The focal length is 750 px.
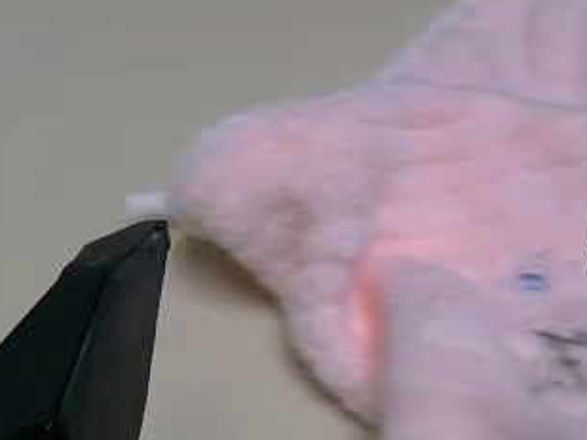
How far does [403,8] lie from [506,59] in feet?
0.26

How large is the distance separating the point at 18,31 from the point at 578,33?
295 millimetres

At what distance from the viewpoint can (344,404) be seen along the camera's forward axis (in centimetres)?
20.4

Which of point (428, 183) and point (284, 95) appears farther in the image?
point (284, 95)

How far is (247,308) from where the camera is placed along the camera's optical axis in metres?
0.23

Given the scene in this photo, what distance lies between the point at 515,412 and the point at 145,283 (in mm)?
94

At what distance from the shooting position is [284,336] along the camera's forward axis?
223mm

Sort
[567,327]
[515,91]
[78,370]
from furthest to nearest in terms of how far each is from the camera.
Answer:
[515,91]
[567,327]
[78,370]

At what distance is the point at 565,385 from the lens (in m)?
0.18

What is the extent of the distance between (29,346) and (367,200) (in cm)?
14.7

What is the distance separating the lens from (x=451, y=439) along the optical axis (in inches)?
6.06

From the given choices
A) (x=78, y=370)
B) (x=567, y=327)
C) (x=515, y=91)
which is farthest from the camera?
(x=515, y=91)

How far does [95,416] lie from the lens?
0.09m

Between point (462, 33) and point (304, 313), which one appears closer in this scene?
point (304, 313)

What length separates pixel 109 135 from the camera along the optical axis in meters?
0.32

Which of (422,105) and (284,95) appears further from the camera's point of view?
(284,95)

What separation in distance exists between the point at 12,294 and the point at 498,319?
0.16 m

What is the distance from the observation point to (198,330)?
9.12 inches

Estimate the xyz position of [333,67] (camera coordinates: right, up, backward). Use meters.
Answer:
(0.018, 0.071, -0.348)

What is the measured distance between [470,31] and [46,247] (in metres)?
0.22

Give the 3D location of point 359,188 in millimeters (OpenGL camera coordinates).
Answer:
(19, 9, -221)

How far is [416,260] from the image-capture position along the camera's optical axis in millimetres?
215

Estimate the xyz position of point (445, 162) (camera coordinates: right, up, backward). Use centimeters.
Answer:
(4.7, 1.8, -23.4)
